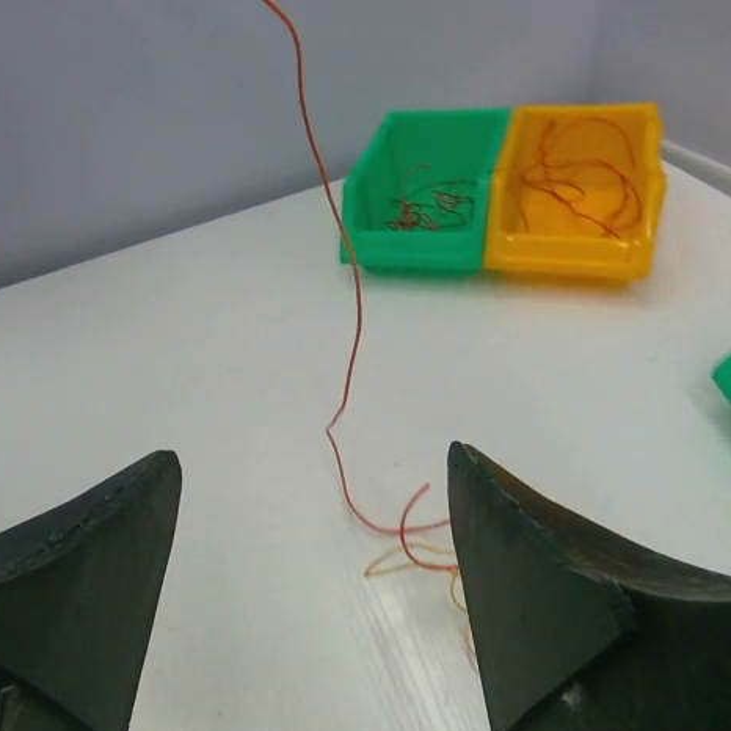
> To pick up the yellow bin seen at <579, 179>, how wide is it across? (Unit: meters) Leave out the unit.
0.120
> Measure the width of the small green bin seen at <430, 157> from the image. (Unit: meters) Leave out the unit.
0.118
> How far do you reckon the small green bin seen at <430, 157> is from the yellow bin seen at <579, 179>? (Unit: meters) Leave out the unit.
0.142
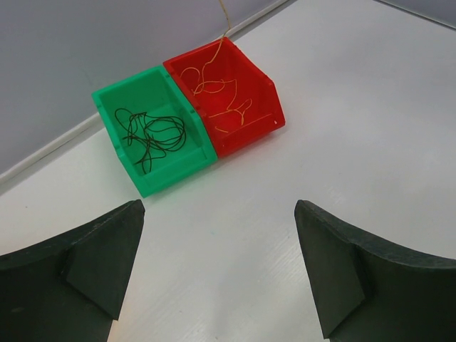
> How far do you reckon the glossy plastic red bin seen at <230, 135> is from the small green bin seen at <151, 92>? (Unit: meters) Leave out the unit.
0.166
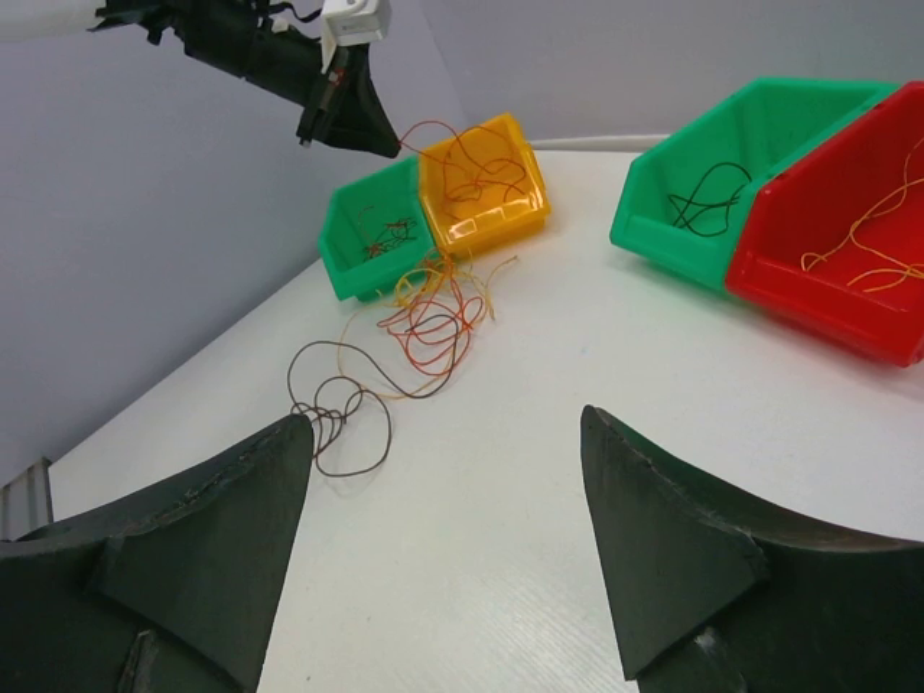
> How far do you reckon the glossy plastic red bin seen at <803, 212> is from the yellow bin seen at <482, 188>? (Unit: meters) Leave out the unit.
0.414
